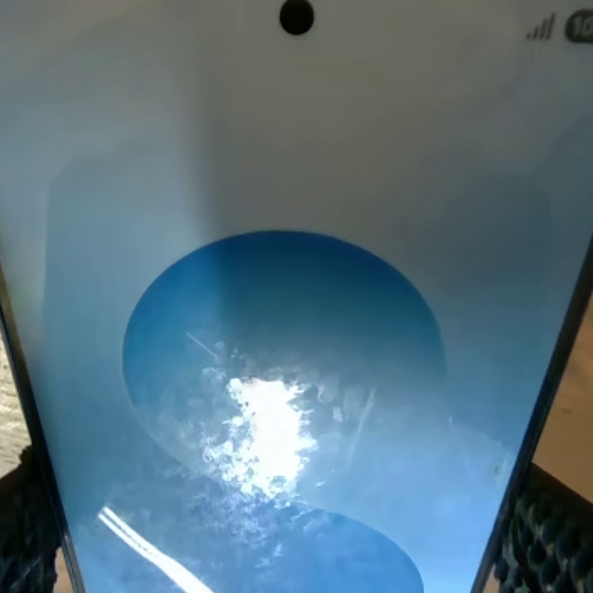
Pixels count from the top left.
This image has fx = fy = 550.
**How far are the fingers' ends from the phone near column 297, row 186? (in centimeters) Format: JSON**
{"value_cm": 5.7}

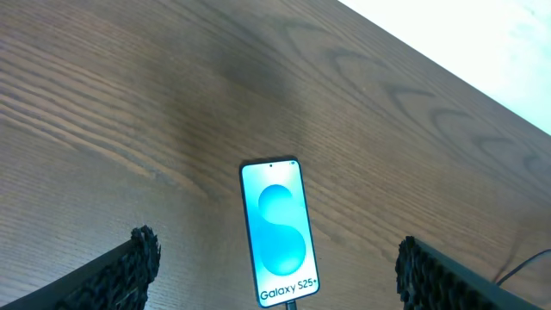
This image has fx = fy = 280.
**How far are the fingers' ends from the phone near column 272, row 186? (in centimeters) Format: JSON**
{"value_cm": 23.0}

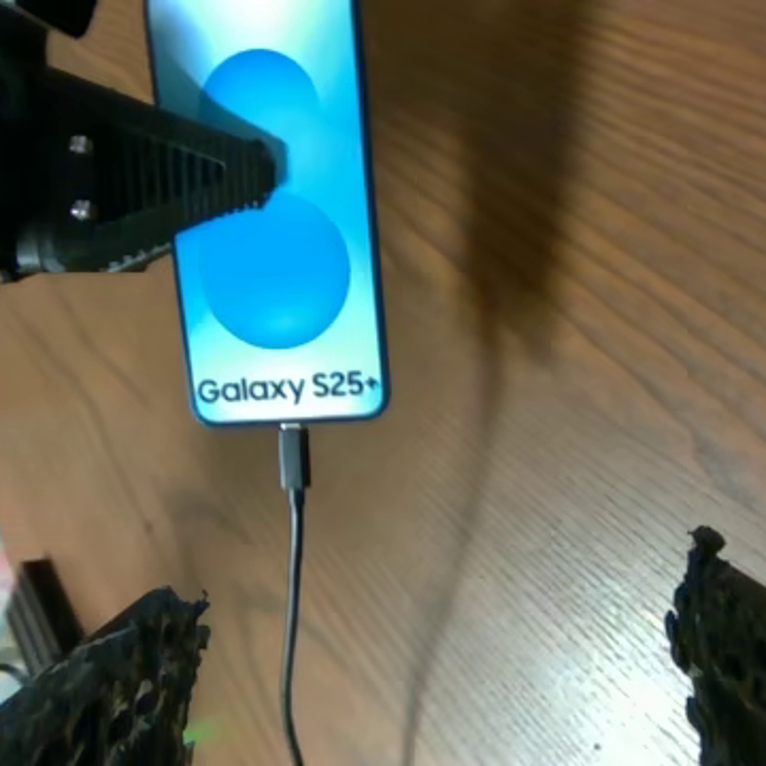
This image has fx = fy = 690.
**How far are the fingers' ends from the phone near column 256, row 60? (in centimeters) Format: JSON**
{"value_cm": 19.9}

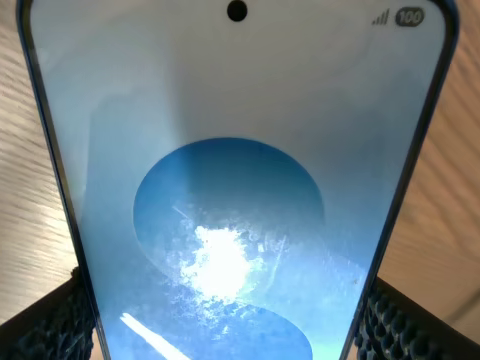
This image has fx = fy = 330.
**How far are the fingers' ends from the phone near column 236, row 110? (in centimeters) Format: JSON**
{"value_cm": 5.7}

